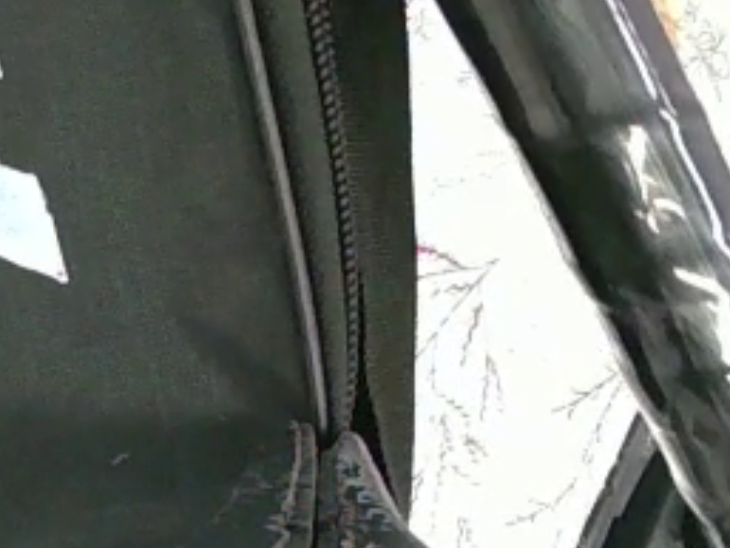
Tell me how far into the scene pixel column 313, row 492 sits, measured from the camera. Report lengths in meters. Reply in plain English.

From the viewpoint of this photo, pixel column 313, row 492 is 0.119 m away.

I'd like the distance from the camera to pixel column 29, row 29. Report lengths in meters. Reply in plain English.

Pixel column 29, row 29 appears at a camera distance of 0.159 m.

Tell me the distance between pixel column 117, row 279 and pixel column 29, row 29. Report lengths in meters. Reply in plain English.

The vector from pixel column 117, row 279 to pixel column 29, row 29 has a length of 0.038 m.

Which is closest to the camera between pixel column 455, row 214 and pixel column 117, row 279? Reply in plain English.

Comparing how far pixel column 455, row 214 and pixel column 117, row 279 are from the camera, the nearer is pixel column 117, row 279.

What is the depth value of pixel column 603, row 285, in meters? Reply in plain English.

The camera is separated from pixel column 603, row 285 by 0.152 m.

